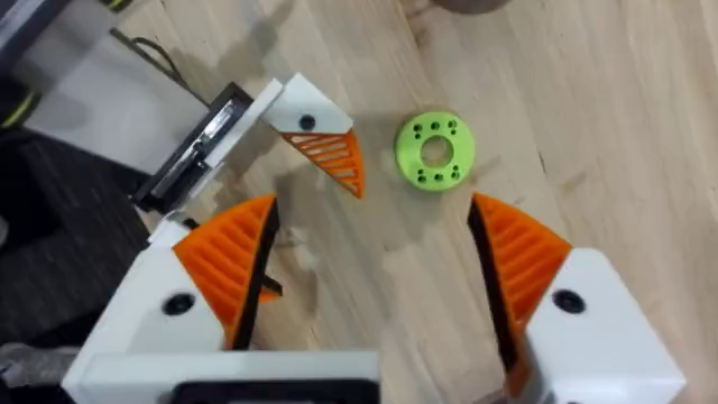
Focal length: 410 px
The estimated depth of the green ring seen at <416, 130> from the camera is 45 cm.
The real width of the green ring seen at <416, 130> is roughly 9 cm.
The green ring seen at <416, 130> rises 2 cm from the table.
